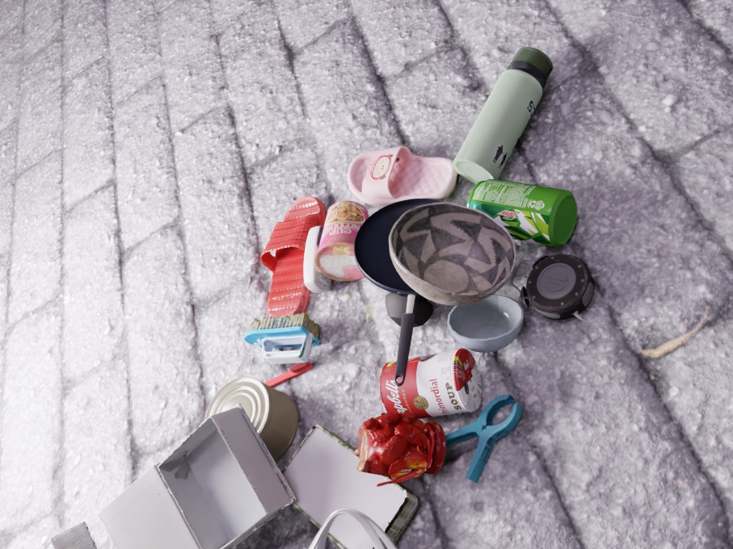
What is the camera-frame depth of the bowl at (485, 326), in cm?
103.7
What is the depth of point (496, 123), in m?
1.149
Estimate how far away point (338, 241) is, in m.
1.175
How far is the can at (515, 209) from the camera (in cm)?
108.5
